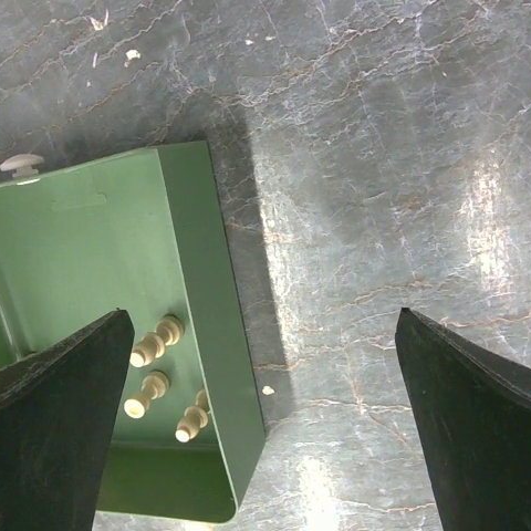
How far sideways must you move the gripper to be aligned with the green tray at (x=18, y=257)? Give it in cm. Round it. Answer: left: 16
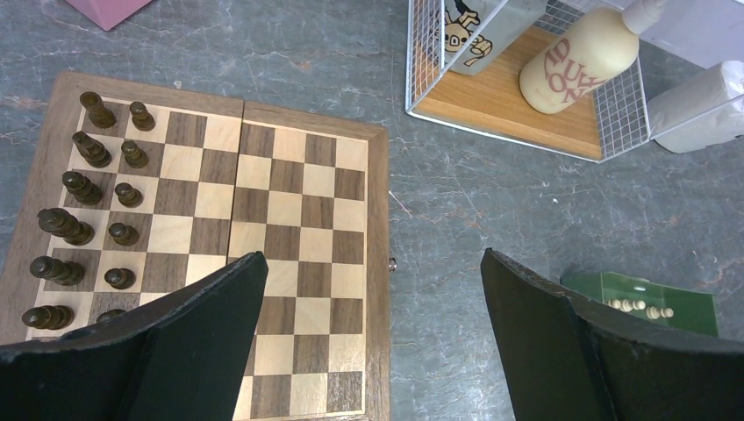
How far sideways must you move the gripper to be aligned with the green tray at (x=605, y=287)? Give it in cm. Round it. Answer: right: 28
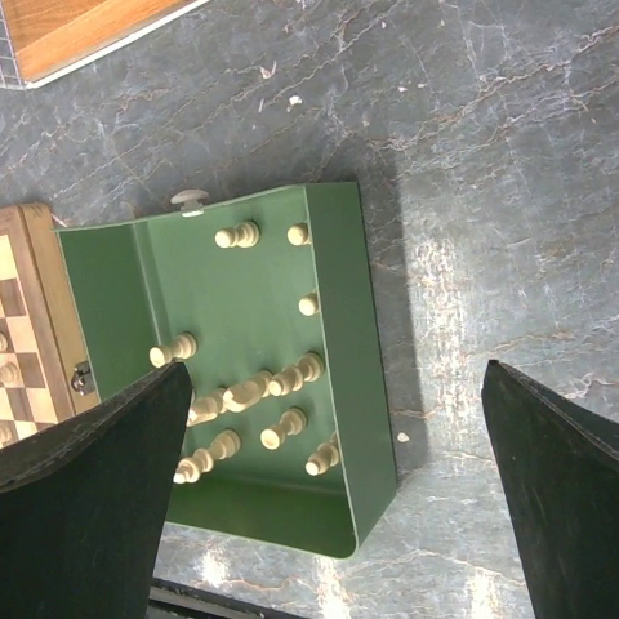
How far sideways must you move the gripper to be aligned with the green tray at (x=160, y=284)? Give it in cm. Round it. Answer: left: 12
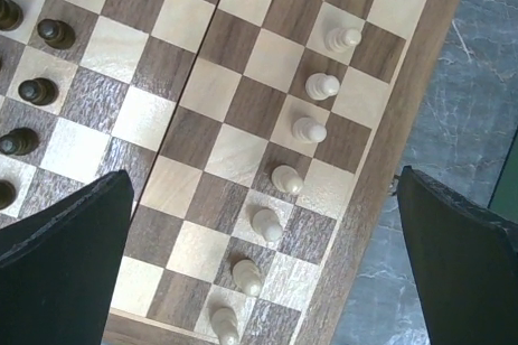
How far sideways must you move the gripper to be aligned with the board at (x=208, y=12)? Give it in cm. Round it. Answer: left: 3
